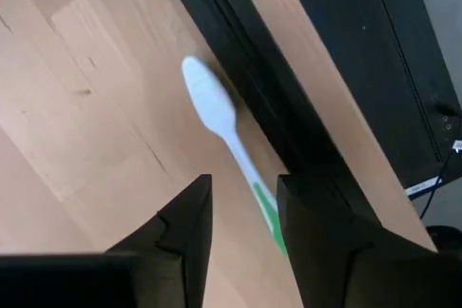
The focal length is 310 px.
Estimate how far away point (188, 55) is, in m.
0.125
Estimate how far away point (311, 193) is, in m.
0.089
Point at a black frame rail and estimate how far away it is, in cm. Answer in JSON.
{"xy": [273, 100], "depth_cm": 11.4}
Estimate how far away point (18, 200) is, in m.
0.145
